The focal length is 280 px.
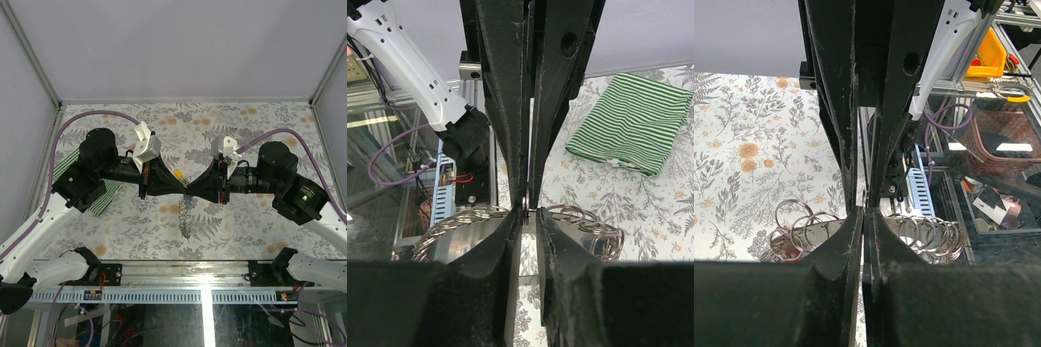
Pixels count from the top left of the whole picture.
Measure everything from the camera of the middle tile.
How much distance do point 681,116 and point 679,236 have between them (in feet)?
0.90

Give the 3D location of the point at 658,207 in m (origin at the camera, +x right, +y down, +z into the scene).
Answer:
(0.254, 0.063, 0.510)

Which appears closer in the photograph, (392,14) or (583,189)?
(392,14)

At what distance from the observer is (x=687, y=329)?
0.095ft

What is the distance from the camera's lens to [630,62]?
2.548ft

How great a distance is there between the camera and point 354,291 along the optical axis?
0.108 ft

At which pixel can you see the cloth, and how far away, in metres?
[632,123], 0.613 metres

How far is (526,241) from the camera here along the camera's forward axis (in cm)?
50.7

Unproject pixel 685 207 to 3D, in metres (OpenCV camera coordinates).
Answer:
(0.302, 0.063, 0.503)

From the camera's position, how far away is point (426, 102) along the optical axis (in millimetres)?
450

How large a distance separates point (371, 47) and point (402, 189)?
11.65 inches

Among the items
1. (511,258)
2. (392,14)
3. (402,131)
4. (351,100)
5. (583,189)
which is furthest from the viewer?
(351,100)

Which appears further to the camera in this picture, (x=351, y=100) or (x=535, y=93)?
(x=351, y=100)

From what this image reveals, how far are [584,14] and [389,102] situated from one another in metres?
0.77

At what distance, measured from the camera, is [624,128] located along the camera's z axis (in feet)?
1.99

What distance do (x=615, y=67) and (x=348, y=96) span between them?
2.486ft

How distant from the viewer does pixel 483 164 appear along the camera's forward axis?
1.934 ft

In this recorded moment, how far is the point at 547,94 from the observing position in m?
0.13
